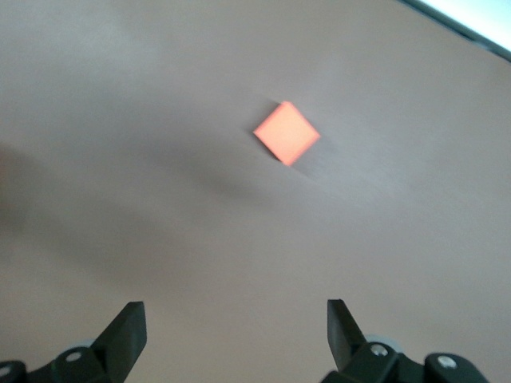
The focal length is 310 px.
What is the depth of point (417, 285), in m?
0.488
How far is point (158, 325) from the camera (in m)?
0.527
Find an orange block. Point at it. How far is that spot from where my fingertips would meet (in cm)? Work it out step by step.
Where the fingertips would meet: at (237, 305), depth ~ 16.4 cm
Orange block: at (288, 135), depth ~ 40.9 cm
Forward = object depth - fingertip depth = 40.9 - 16.4 = 24.5 cm
Right of the fingertips ~ 5.2 cm
Down from the fingertips ~ -13.6 cm
Distance = sqrt(forward**2 + right**2 + down**2) = sqrt(24.5**2 + 5.2**2 + (-13.6)**2) = 28.5 cm
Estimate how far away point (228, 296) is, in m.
0.512
